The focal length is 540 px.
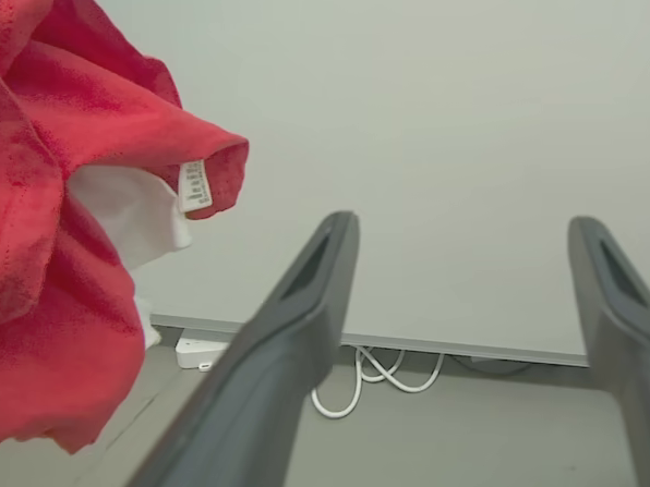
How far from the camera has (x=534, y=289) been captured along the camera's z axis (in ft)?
2.247

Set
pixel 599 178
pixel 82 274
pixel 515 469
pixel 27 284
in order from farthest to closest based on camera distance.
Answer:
pixel 515 469
pixel 599 178
pixel 82 274
pixel 27 284

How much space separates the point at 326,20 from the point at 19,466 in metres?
0.699

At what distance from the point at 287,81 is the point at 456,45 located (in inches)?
8.41

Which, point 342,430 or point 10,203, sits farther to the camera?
point 342,430

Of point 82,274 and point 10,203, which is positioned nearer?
point 10,203

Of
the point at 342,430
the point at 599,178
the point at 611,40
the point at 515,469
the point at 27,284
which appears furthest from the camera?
the point at 342,430

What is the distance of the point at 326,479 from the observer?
0.714 meters

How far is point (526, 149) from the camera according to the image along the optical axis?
59.9 centimetres

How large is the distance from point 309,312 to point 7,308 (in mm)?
128

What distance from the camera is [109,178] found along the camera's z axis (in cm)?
22.5

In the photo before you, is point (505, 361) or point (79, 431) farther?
point (505, 361)

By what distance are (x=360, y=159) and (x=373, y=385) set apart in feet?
1.183

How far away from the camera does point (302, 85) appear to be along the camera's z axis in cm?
66.5

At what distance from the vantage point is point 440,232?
695 mm

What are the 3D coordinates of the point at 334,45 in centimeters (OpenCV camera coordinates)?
(0.9, -23.2, 62.7)

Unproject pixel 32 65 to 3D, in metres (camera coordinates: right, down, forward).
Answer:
(-0.098, -0.061, 0.207)

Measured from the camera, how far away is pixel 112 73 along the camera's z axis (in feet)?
0.726

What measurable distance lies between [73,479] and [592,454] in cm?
66.6

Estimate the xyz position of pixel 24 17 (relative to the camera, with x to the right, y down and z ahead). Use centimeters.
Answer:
(-9.5, -7.3, 19.2)

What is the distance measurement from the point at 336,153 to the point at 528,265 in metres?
0.290

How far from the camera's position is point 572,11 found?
509 mm

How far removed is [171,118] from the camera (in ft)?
0.719
